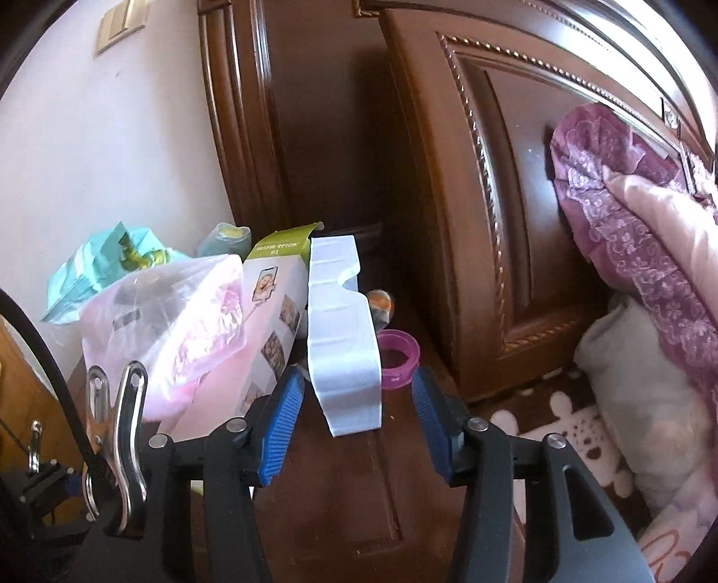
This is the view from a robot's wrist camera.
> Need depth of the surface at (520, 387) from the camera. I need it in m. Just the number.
0.220
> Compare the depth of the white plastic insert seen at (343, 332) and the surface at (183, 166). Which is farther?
surface at (183, 166)
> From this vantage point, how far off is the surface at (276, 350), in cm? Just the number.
16.3
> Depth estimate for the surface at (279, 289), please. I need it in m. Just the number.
0.173
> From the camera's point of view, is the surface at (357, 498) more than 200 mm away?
No.
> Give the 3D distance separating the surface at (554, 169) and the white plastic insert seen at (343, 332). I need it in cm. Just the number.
21.5
